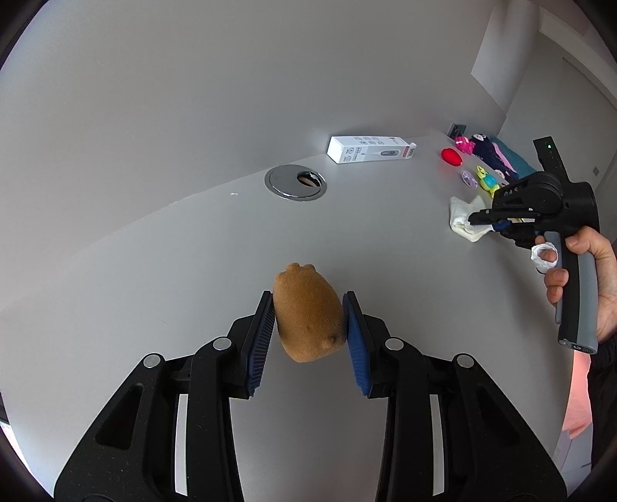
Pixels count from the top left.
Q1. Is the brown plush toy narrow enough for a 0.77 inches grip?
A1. no

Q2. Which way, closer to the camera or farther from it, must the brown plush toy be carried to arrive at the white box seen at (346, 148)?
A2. farther

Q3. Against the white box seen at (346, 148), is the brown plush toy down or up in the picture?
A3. down

